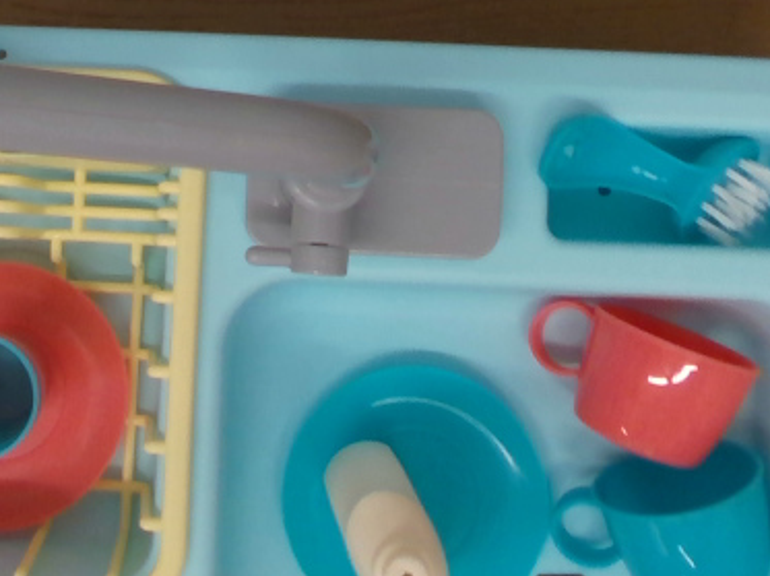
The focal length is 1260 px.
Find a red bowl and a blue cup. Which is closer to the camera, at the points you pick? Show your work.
Red bowl: pixel (75, 391), depth ≈ 46.9 cm
Blue cup: pixel (684, 521), depth ≈ 42.1 cm
Compare the depths: 42.1 < 46.9
Answer: blue cup
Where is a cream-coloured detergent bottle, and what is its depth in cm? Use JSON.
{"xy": [389, 539], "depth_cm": 38.3}
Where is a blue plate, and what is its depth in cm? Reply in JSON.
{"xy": [477, 442], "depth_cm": 47.3}
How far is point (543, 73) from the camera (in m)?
0.429
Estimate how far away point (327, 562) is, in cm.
47.1
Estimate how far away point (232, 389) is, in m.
0.463
